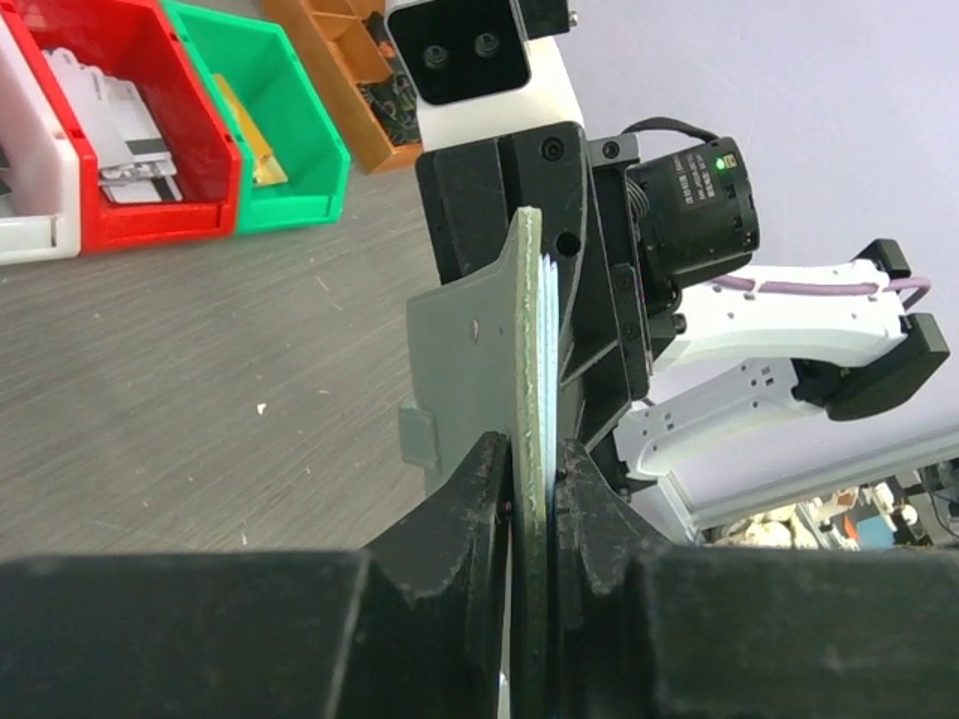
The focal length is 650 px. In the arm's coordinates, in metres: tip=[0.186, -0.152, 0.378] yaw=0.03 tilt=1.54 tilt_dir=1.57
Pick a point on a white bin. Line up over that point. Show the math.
White bin: at (30, 231)
Spot straight below the gripper: (25, 677)
Gap right in the image: about -0.109 m
Gap up in the image: about 0.230 m
Image right, in the arm's axes = (cos(yaw), sin(yaw)) = (cos(0.03), sin(0.03)) = (1.000, 0.030)
Image up, in the arm's axes = (-sin(yaw), cos(yaw)) = (-0.030, 1.000)
Move = gap right * image right + gap up * image up = -0.109 * (1.000, 0.030) + 0.230 * (-0.030, 1.000) = (-0.116, 0.227) m
Goal = tip + move = (0.186, -0.152) + (-0.116, 0.227) = (0.070, 0.075) m
Distance to move = sqrt((-0.116)^2 + 0.227^2) = 0.255 m
Lined up before the move (within 0.02 m)? 0.255 >= 0.02, so no
